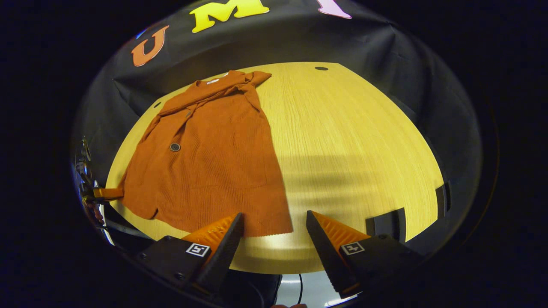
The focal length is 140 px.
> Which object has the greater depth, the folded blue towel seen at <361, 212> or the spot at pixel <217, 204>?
Folded blue towel not found
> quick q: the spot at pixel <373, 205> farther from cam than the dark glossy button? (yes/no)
No
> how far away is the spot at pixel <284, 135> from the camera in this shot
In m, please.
0.228
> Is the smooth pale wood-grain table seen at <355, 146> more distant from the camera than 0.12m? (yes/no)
Yes
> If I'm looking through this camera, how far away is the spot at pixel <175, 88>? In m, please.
0.562
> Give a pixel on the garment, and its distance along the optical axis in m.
<210, 158>, 0.214m
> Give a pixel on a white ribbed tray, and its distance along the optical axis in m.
No white ribbed tray in this image
